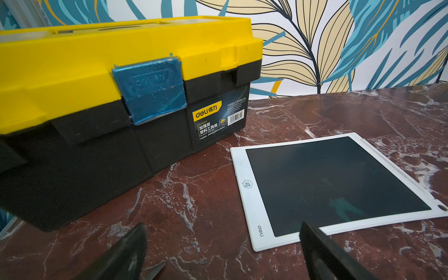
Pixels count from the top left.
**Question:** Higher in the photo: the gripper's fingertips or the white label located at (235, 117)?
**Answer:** The white label located at (235, 117)

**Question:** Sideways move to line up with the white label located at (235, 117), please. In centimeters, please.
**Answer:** 2.3 cm right

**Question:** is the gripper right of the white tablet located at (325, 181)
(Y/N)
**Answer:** N

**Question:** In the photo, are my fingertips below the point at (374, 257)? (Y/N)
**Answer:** N

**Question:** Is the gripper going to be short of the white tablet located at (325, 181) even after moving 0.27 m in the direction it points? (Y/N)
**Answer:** N

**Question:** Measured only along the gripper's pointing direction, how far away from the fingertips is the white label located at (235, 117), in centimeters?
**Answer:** Around 21.8 cm

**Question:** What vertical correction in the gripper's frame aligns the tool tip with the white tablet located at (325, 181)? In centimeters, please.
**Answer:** 6.7 cm down

